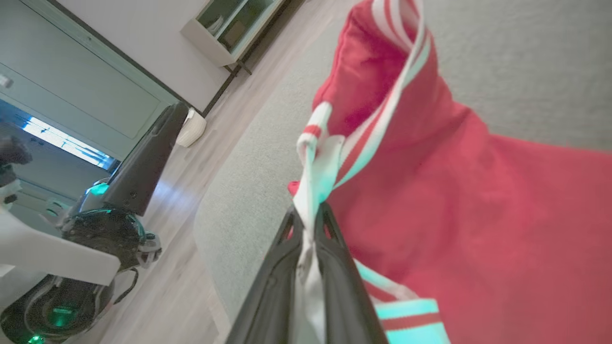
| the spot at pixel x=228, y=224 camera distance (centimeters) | 33.9 |
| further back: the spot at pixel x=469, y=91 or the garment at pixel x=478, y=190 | spot at pixel x=469, y=91 |
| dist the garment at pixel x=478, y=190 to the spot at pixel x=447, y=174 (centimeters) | 1.9 |
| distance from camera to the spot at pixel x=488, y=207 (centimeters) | 12.4 |
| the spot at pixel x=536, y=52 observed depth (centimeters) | 14.9 |
